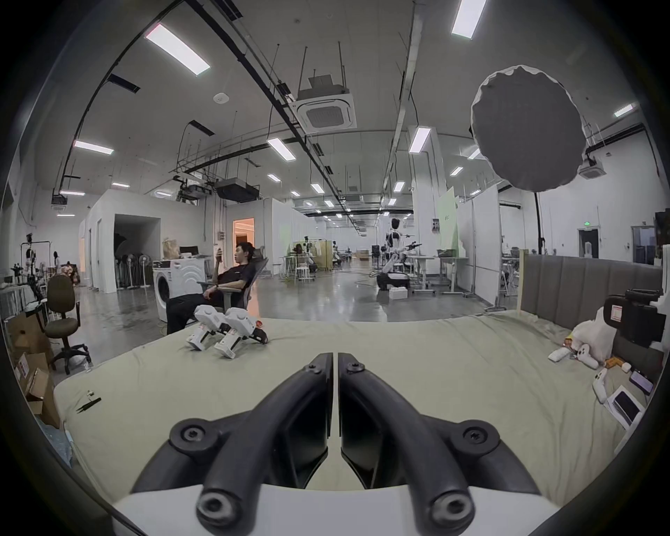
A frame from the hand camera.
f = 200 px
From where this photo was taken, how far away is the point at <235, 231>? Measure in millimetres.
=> ~7072 mm
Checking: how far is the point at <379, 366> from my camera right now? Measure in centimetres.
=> ~59.4 cm
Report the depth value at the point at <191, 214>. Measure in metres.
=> ~6.097 m
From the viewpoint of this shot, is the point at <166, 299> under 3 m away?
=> Yep
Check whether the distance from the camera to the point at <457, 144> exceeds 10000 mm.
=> Nope
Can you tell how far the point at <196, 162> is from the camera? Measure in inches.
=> ~211.6 in
